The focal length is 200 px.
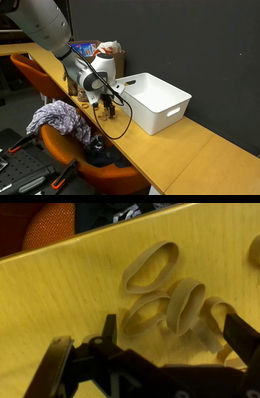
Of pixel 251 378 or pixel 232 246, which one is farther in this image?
pixel 232 246

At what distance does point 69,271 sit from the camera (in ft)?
0.524

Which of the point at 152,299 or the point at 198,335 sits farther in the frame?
the point at 198,335

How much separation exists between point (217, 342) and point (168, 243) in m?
0.112

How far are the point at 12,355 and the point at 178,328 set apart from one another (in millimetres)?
154

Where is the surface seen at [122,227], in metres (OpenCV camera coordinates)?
(-0.005, -0.055, 0.151)

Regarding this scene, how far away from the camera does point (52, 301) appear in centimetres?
16.9

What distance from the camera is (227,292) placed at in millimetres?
183

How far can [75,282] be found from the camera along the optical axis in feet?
0.539

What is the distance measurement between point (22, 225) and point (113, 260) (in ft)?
1.086

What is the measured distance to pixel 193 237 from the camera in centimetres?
15.9

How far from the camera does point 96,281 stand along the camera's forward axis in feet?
0.544

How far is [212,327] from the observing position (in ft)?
0.643

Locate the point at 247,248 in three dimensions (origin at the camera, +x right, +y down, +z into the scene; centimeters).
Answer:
(10.1, -4.4, 16.8)

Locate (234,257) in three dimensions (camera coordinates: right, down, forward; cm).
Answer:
(9.1, -3.7, 17.0)

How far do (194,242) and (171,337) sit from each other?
93 millimetres

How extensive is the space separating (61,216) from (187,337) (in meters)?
0.358

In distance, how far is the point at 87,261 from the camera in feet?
0.519

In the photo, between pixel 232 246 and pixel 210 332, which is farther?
pixel 210 332

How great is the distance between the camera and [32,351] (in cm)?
18.7

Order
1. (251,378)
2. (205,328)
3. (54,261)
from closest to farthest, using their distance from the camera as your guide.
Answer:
(251,378), (54,261), (205,328)

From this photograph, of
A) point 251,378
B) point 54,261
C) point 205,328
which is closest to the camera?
point 251,378
